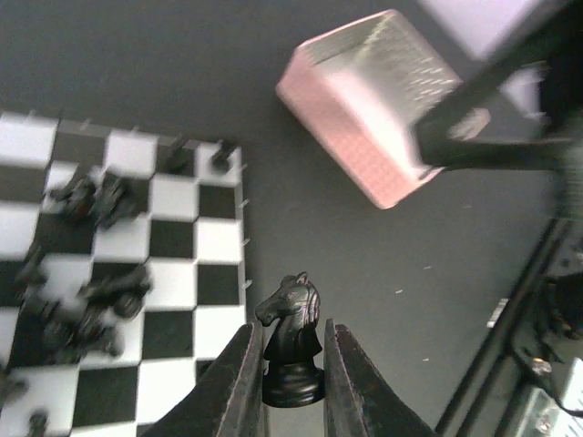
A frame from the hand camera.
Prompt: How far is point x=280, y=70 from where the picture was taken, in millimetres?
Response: 370 millimetres

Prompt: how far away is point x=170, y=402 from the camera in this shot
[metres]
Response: 0.206 metres

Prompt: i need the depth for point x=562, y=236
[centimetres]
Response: 44.5 centimetres

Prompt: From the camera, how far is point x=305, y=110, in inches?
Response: 13.7 inches

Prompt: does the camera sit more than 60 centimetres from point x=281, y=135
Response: Nope

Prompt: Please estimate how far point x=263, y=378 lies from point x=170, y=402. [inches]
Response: 5.8 inches

